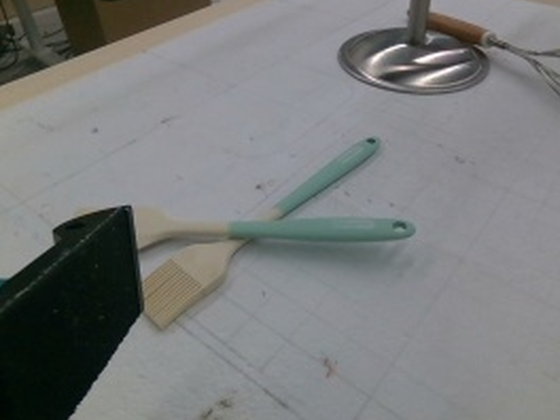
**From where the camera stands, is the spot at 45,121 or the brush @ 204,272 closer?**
brush @ 204,272

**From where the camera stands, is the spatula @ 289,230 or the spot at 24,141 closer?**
spatula @ 289,230

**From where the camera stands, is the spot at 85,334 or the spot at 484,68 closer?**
spot at 85,334

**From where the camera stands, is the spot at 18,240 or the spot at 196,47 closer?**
spot at 18,240

